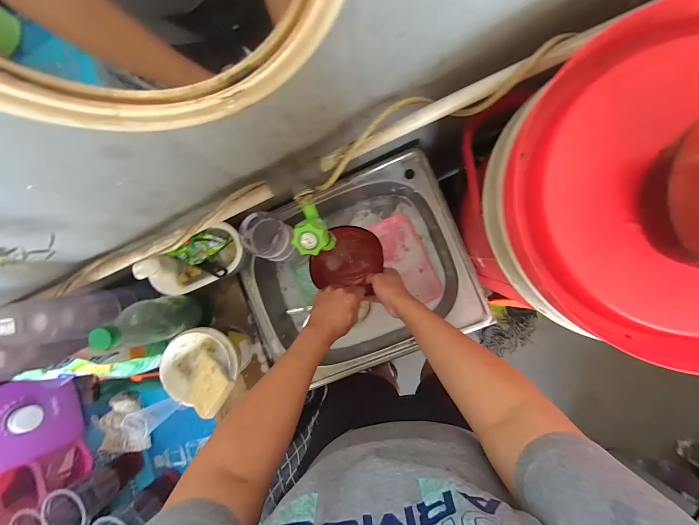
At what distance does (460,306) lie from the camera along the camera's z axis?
0.618 m

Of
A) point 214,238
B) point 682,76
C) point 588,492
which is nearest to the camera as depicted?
point 588,492

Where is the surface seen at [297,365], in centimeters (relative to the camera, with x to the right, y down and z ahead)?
(-8.0, 15.9, 45.7)

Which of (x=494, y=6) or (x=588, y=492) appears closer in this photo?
(x=588, y=492)

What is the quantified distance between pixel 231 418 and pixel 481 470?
30.6cm

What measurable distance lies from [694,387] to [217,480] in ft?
5.655

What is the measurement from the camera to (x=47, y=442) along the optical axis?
2.148 feet

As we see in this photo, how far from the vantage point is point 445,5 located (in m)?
0.314

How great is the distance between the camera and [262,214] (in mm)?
582

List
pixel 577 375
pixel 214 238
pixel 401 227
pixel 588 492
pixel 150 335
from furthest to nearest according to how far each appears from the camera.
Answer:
pixel 577 375 > pixel 401 227 > pixel 214 238 > pixel 150 335 > pixel 588 492

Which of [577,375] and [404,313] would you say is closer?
[404,313]

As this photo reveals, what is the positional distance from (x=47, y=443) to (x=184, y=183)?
27.78 inches

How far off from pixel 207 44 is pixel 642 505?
94.7 cm

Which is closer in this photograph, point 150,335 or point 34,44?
point 150,335

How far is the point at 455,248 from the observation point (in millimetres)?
615

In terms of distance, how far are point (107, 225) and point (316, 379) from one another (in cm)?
48.4

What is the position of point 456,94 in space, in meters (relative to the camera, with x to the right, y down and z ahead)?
(0.143, -0.224, 0.394)

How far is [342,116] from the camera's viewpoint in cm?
43.3

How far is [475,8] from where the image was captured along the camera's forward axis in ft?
1.084

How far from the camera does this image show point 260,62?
0.254 m

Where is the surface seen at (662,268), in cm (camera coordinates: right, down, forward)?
(34.4, 0.7, 32.5)

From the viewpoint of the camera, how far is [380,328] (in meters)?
0.845

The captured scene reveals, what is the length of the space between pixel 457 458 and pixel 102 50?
75.5cm
